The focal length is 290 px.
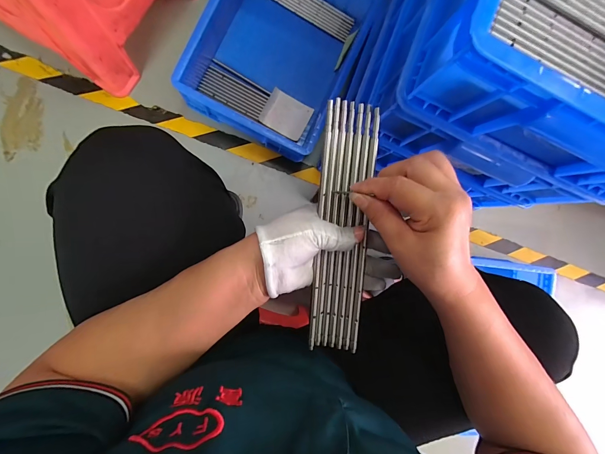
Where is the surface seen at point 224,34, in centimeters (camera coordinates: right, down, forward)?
(-17.2, -42.6, 63.4)

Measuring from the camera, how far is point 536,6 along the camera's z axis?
0.877ft

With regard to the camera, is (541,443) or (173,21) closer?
(541,443)

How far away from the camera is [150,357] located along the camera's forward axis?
24.1 cm

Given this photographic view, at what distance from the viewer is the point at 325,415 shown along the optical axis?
0.655 ft

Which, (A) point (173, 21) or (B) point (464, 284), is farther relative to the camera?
(A) point (173, 21)

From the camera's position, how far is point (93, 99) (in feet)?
2.01

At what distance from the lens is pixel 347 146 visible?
282mm

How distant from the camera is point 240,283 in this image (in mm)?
255

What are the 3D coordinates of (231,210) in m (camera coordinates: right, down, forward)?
(-0.084, -0.020, 0.340)

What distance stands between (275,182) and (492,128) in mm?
481

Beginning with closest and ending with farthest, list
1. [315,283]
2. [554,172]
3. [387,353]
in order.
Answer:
1. [315,283]
2. [554,172]
3. [387,353]

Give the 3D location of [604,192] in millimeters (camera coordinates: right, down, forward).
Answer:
(355, -41, 337)

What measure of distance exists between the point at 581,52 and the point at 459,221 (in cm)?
23.1

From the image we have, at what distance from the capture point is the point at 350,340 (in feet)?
1.02

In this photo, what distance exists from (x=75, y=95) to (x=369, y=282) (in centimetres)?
71.3

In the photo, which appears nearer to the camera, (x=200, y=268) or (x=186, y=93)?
(x=200, y=268)

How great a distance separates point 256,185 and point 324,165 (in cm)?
43.2

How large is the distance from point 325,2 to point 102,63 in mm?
506

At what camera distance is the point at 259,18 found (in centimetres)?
66.0

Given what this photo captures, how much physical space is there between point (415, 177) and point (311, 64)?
58.8 cm

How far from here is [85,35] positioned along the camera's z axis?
465 millimetres

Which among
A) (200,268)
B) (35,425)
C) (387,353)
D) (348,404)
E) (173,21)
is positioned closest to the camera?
(35,425)
